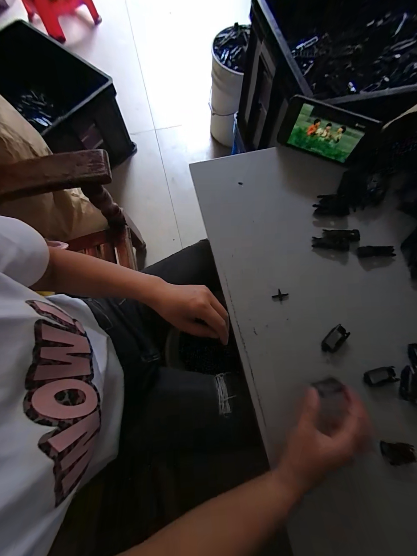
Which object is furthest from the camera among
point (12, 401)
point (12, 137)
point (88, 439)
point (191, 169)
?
point (12, 137)

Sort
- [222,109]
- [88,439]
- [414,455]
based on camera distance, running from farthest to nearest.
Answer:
1. [222,109]
2. [414,455]
3. [88,439]

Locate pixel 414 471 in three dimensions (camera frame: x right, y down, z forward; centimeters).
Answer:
(28.9, 27.2, 28.6)

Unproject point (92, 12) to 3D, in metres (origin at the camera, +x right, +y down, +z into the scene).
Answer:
(-0.864, -1.978, 1.519)

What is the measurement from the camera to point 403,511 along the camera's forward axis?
277 mm

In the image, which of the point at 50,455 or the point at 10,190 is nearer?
the point at 50,455

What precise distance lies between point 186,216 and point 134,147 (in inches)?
18.29

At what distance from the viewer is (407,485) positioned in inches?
11.17

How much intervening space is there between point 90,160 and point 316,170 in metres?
0.496

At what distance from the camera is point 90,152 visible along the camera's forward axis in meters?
0.468

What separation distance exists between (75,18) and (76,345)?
7.755 feet

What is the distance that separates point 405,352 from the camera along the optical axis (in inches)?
13.05

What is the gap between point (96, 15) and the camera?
1538mm

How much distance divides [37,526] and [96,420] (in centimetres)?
8.4

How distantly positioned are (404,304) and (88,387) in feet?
1.664

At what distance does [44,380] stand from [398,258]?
55.9 cm

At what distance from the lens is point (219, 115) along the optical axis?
0.998m

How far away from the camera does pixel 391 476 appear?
0.285 m

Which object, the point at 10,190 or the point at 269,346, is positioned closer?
the point at 269,346

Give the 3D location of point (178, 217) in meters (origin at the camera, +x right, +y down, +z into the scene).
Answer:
(-0.181, -0.366, 1.230)

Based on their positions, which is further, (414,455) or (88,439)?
(414,455)

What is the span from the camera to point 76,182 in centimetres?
46.9

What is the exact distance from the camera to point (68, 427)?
0.199 meters
